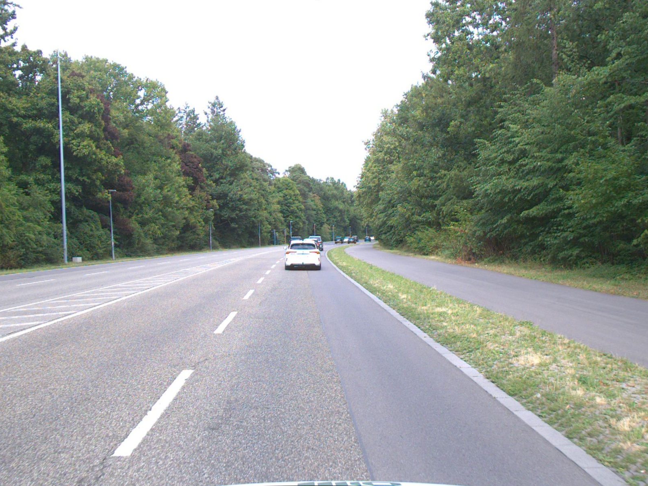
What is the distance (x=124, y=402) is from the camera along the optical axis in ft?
20.1

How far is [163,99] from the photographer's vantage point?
2611 inches

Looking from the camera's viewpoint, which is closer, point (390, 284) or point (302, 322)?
point (302, 322)

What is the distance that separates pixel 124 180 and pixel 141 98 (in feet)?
43.4

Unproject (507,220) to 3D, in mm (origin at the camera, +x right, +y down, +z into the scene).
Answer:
(7683, -897, 27538)

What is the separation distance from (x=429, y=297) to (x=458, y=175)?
27.2 metres

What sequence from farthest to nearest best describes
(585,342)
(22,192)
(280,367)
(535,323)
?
(22,192) → (535,323) → (585,342) → (280,367)

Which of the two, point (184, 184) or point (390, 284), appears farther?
point (184, 184)

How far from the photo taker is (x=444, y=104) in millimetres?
48142

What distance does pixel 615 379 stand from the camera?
23.2 feet

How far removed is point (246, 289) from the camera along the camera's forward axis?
1931 centimetres

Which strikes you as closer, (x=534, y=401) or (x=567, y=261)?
(x=534, y=401)

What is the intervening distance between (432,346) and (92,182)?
146 ft

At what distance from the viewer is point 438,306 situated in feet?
45.7

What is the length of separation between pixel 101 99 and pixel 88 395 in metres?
53.5

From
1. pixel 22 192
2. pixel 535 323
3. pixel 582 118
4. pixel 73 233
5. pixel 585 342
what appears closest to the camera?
pixel 585 342

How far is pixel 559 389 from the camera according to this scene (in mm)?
6572

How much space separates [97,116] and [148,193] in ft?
55.0

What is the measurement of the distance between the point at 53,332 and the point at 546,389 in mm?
7703

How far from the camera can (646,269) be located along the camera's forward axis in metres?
18.7

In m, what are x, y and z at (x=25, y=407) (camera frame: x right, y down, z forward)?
(-2.73, 1.43, 5.95)

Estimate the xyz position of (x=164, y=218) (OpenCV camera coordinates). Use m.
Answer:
(-16.64, -2.40, 67.81)

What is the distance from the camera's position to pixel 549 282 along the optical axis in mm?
19846
